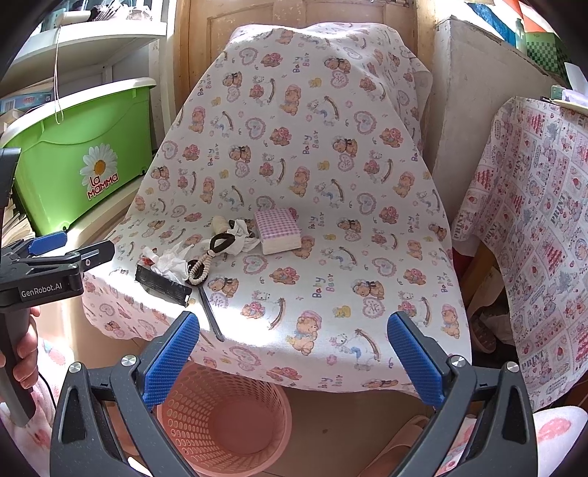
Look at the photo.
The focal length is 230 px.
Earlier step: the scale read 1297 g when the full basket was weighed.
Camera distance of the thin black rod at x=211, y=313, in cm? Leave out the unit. 21.5
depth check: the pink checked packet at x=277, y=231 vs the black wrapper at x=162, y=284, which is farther pink checked packet
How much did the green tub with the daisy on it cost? Can't tell from the photo.
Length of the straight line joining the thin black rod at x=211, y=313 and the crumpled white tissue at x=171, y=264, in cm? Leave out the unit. 8.7
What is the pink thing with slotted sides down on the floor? It is a plastic basket.
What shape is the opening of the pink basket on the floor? Round.
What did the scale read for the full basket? 1297 g.
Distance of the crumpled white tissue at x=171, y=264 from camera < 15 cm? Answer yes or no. no
